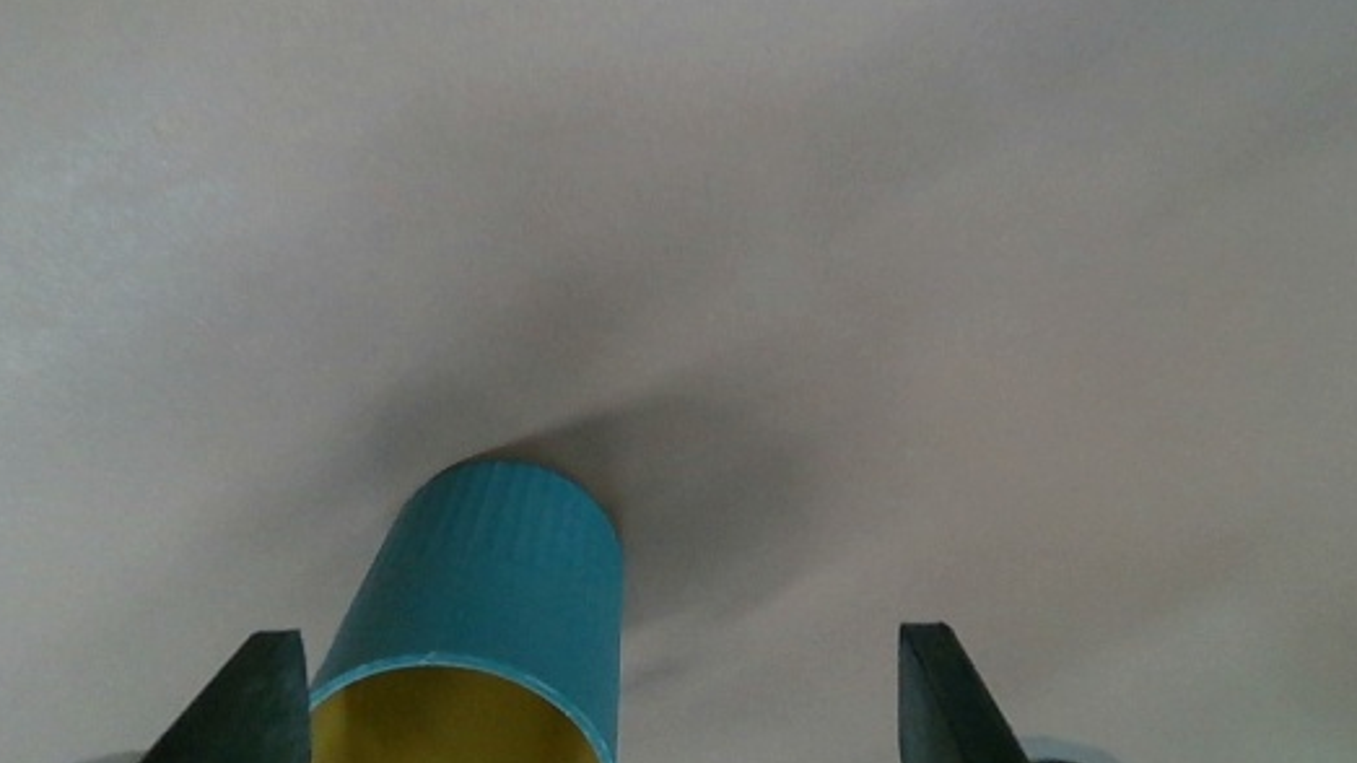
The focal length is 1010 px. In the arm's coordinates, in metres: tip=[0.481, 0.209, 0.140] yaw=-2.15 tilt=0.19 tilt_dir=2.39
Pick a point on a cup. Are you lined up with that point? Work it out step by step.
Cup: pixel (470, 691)
Spot straight below the gripper: (643, 343)
Offset right in the image: about -0.049 m
Offset up in the image: about -0.090 m
Image right, in the arm's axes = (cos(yaw), sin(yaw)) = (cos(-2.15), sin(-2.15)) = (-0.547, -0.837)
Image up, in the arm's axes = (-sin(yaw), cos(yaw)) = (0.837, -0.547)
Move = offset right * image right + offset up * image up = -0.049 * (-0.547, -0.837) + (-0.090) * (0.837, -0.547) = (-0.049, 0.090) m
Target = tip + move = (0.481, 0.209) + (-0.049, 0.090) = (0.432, 0.299) m
Distance to move = sqrt((-0.049)^2 + 0.090^2) = 0.102 m
Lined up (within 0.02 m)? 0.102 >= 0.02, so no
